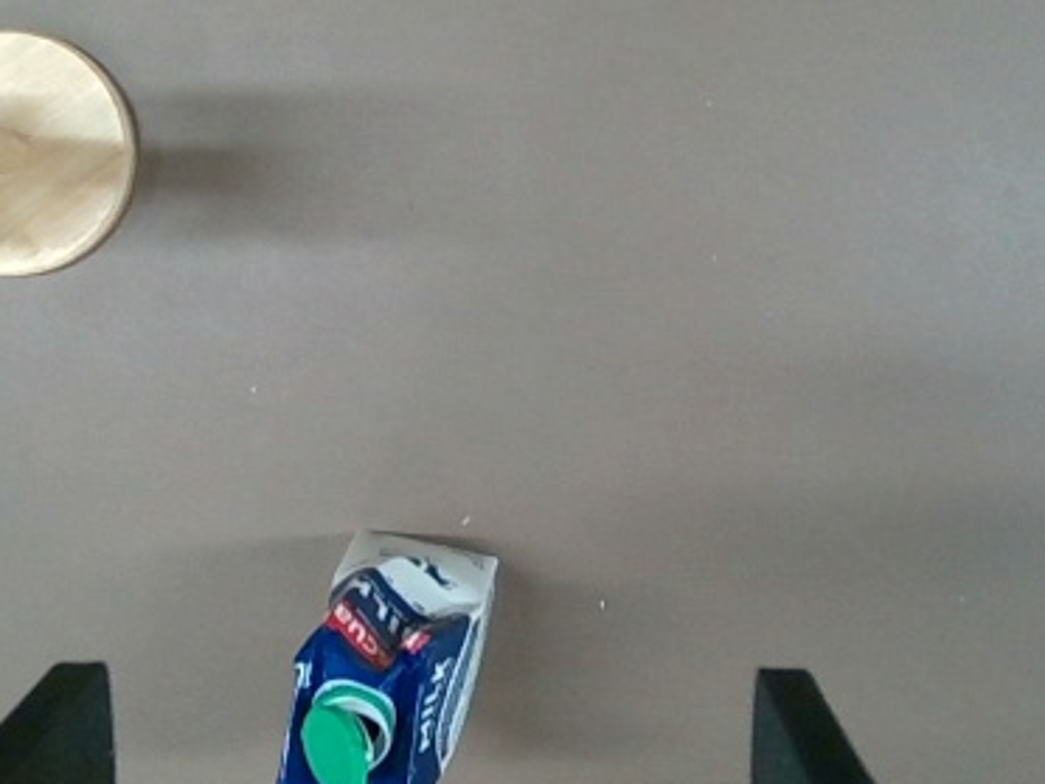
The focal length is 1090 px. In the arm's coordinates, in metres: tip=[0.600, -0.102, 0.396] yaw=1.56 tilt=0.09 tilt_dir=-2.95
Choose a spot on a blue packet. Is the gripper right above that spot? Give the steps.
Blue packet: at (389, 667)
Where the gripper would land: (497, 441)
Offset right in the image ≈ -0.036 m
Offset up in the image ≈ -0.064 m
Image right, in the arm's axes = (cos(yaw), sin(yaw)) = (cos(1.56), sin(1.56)) = (0.011, 1.000)
Image up, in the arm's axes = (-sin(yaw), cos(yaw)) = (-1.000, 0.011)
Move = offset right × image right + offset up × image up = -0.036 × (0.011, 1.000) + (-0.064) × (-1.000, 0.011) = (0.064, -0.037) m
Target = tip + move = (0.600, -0.102) + (0.064, -0.037) = (0.664, -0.139) m
Length of the move = √(0.064² + (-0.037)²) = 0.074 m
Lined up (within 0.02 m)? 0.074 ≥ 0.02, so no
